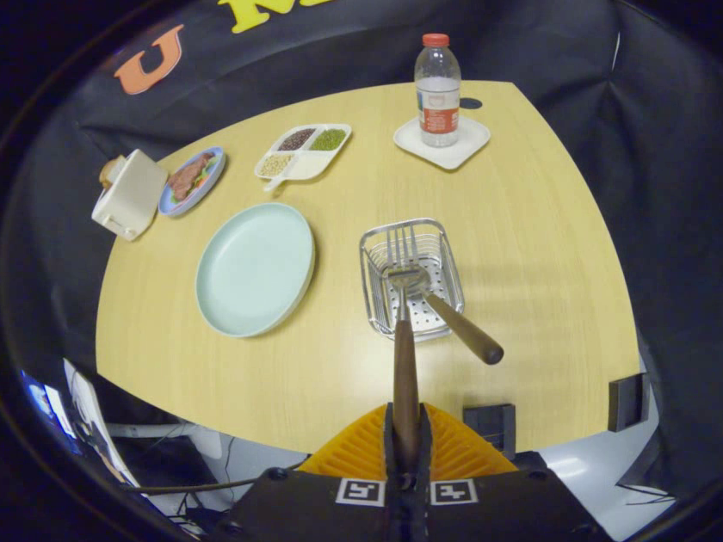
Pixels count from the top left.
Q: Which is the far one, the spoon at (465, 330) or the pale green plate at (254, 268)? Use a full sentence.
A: Ranking the spoon at (465, 330) and the pale green plate at (254, 268) by depth, the farther comes out as the pale green plate.
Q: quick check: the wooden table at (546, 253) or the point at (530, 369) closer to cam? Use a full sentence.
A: For the wooden table at (546, 253) versus the point at (530, 369), closer to the camera is the point at (530, 369).
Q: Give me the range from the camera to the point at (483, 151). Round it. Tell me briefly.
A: The camera is separated from the point at (483, 151) by 38cm.
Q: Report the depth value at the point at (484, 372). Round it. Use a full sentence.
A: The point at (484, 372) has a depth from the camera of 26cm.
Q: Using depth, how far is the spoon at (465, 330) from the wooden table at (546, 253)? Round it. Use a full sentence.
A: The distance from the spoon at (465, 330) to the wooden table at (546, 253) is 23cm.
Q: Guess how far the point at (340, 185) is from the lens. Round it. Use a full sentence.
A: The picture puts the point at (340, 185) at a depth of 42cm.
